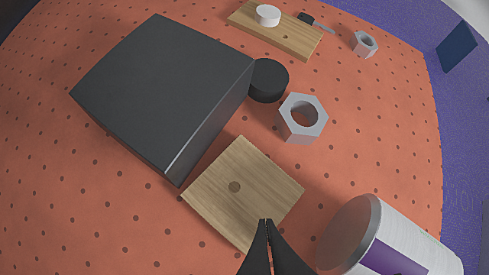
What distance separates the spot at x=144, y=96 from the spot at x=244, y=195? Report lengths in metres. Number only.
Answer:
0.095
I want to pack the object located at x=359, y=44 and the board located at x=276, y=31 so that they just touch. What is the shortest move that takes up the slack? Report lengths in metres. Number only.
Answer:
0.040
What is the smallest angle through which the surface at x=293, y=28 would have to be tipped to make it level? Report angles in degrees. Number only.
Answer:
0
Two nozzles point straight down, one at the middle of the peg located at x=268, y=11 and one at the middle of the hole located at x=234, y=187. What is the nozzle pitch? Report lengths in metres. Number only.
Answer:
0.191
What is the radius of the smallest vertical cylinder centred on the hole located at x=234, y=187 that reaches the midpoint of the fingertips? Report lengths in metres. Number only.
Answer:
0.029
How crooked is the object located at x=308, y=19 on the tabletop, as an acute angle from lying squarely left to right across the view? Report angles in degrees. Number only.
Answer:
27
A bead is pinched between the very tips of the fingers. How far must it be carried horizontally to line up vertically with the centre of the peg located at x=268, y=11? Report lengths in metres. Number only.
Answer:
0.215
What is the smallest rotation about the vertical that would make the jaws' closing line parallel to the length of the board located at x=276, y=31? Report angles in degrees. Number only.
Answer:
31
